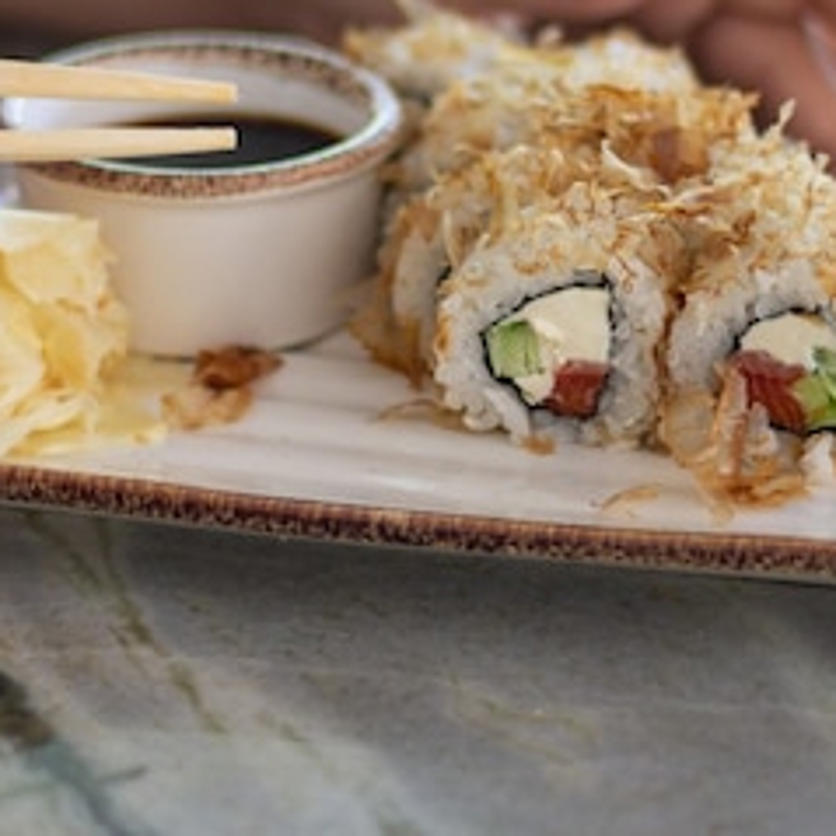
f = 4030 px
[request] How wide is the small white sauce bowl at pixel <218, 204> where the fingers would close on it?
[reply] 6.3 cm
